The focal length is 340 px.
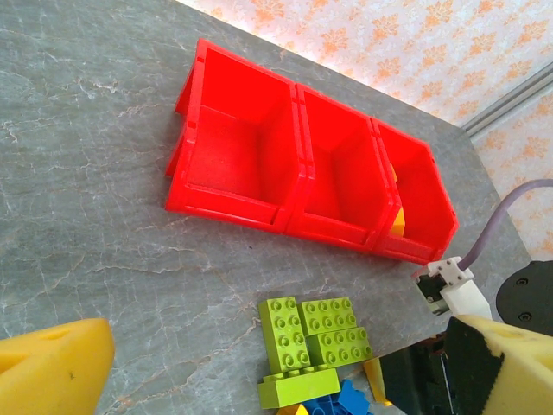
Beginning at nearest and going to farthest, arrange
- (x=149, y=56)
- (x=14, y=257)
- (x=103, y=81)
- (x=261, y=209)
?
(x=14, y=257), (x=261, y=209), (x=103, y=81), (x=149, y=56)

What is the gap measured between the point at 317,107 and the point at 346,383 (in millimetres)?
310

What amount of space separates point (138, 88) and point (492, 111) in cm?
83.6

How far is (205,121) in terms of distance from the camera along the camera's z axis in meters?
0.40

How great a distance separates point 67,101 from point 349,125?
32.9 centimetres

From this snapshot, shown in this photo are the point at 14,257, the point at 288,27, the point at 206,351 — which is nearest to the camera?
the point at 14,257

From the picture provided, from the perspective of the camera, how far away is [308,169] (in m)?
0.34

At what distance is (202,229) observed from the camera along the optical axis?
13.28 inches

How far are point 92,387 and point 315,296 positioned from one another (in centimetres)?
30.1

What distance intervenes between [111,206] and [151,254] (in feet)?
0.18

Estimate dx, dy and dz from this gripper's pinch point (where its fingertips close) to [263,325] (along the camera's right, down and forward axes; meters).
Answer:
(-0.009, 0.074, 0.223)

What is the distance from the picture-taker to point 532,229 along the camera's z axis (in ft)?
2.44

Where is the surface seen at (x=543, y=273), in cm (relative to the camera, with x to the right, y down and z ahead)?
(16.5, 4.0, 20.4)

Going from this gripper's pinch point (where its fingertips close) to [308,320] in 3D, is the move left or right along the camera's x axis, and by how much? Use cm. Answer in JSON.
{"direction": "right", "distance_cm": 3.4}

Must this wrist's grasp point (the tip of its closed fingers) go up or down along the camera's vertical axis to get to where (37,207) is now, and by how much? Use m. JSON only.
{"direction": "up", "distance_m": 0.036}

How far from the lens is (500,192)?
2.687 ft

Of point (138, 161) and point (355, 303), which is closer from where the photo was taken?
point (138, 161)

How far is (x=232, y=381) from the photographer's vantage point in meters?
0.28

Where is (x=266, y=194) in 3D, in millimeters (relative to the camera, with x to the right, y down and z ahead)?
(-6, -15, 382)

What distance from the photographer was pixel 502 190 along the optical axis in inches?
32.10

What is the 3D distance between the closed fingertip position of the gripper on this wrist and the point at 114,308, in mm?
215

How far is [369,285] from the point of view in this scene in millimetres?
418

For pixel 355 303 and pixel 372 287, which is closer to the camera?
pixel 355 303

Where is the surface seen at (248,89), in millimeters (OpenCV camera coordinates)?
(-28, -139, 398)

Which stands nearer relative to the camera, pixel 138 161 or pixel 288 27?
pixel 138 161

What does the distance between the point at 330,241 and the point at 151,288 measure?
191 millimetres

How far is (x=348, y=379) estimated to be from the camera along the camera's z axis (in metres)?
0.34
